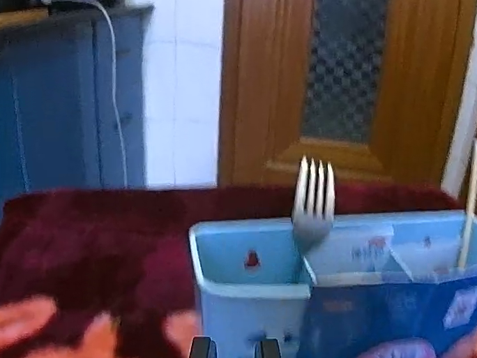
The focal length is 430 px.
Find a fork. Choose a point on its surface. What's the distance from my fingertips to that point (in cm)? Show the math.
Where the fingertips would meet: pixel (238, 350), depth ≈ 13.1 cm
Fork: pixel (313, 208), depth ≈ 24.9 cm
Ahead = object depth − fingertip depth = 24.9 − 13.1 = 11.8 cm
Right of the fingertips ≈ 4.4 cm
Down from the fingertips ≈ -5.2 cm
Straight-line distance = √(ahead² + right² + down²) = √(11.8² + 4.4² + (-5.2)²) = 13.6 cm
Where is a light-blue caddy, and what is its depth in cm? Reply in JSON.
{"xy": [249, 299], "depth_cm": 19.4}
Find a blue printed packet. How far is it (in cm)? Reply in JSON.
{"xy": [395, 340], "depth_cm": 21.0}
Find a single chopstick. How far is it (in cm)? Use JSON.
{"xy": [470, 208], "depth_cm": 26.4}
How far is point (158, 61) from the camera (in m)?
1.456
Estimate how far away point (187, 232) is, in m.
0.432
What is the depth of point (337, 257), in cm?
26.1
